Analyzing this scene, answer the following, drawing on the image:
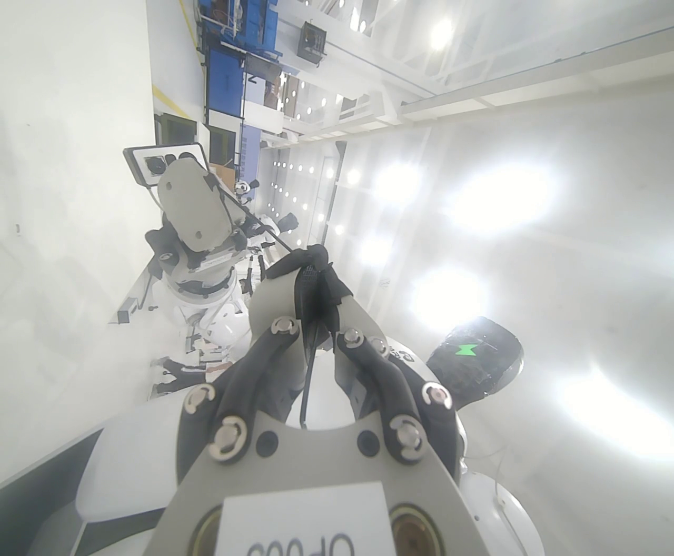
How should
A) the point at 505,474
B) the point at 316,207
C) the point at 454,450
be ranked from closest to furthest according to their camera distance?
the point at 454,450 < the point at 505,474 < the point at 316,207

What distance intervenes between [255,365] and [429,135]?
5.550 metres

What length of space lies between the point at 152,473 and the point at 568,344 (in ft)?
13.578

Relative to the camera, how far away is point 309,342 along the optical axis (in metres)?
0.110

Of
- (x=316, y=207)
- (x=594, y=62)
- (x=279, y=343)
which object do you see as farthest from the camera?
(x=316, y=207)

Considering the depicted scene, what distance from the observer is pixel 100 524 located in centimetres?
28.7

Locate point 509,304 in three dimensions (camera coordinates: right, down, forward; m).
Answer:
(2.682, 0.412, 3.391)

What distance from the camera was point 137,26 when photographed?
456 millimetres

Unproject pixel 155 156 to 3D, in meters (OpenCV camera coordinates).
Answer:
(-0.156, -0.111, 0.218)

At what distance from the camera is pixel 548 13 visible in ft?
9.810

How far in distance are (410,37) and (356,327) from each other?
6.216m

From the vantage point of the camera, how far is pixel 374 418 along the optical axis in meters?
0.068

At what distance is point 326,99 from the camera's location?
19.202 feet

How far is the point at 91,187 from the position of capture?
34.1cm

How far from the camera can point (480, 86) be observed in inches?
143.25

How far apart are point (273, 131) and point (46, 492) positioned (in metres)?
6.812

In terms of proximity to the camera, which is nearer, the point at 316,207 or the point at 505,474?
the point at 505,474

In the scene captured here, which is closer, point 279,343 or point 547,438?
point 279,343

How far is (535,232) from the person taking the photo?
3149 mm

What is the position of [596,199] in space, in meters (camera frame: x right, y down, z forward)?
(3.131, -0.884, 2.701)

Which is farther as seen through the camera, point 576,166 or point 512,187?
point 512,187

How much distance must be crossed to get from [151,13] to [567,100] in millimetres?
4758

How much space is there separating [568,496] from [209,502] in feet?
16.193
